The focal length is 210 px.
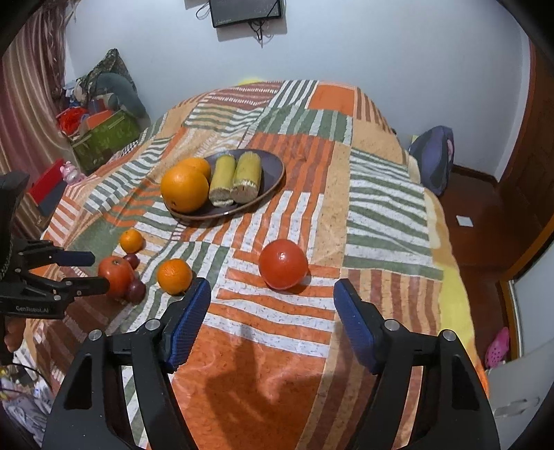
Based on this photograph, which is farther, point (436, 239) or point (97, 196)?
point (97, 196)

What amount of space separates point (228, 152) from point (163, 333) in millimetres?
372

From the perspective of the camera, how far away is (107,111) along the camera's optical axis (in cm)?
103.6

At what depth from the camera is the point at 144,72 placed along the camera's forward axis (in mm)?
1036

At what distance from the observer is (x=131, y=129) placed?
4.213 feet

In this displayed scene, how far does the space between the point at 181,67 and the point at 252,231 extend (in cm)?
144.8

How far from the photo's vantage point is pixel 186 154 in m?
0.411

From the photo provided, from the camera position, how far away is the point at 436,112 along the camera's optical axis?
3.061 ft

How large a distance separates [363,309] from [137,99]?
1.792 m

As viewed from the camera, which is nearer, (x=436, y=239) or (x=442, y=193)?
(x=436, y=239)

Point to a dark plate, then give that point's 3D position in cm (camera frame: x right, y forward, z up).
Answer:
[270,187], at (0.0, 27.7, 5.5)

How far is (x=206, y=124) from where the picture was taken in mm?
464

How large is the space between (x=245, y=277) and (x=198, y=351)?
89 millimetres

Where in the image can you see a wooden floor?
[485,215]

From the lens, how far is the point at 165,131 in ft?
1.690

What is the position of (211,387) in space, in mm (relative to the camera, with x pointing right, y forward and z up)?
(-47, 132, -126)

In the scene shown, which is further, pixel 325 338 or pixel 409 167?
pixel 409 167

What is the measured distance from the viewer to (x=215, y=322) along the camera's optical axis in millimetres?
169

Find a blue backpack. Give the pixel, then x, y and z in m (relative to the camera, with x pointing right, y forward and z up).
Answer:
[435,159], at (0.962, 0.930, 0.409)

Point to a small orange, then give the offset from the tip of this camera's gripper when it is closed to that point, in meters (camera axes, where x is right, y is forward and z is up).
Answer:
[174, 276], offset (-0.093, 0.058, -0.008)

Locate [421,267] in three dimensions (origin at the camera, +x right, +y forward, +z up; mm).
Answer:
(167, 192, -41)
